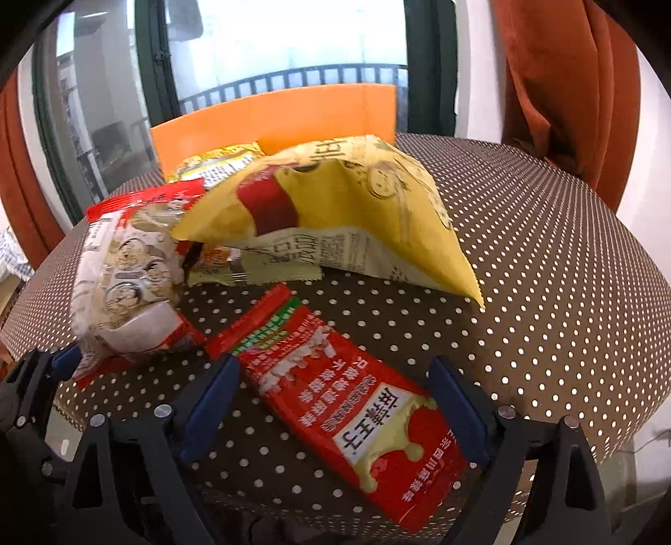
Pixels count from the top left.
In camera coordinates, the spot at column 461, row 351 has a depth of 0.13 m.
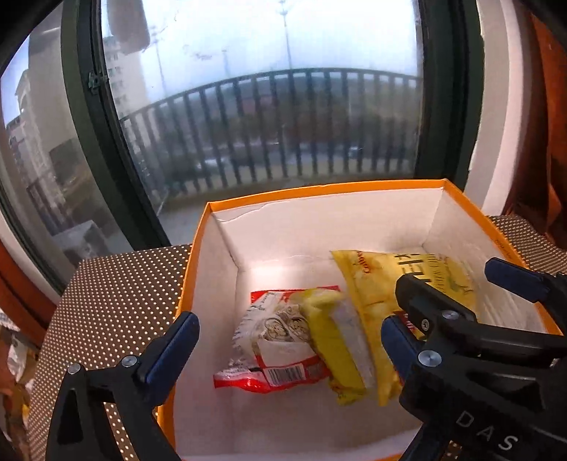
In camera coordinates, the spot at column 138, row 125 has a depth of 0.41 m.
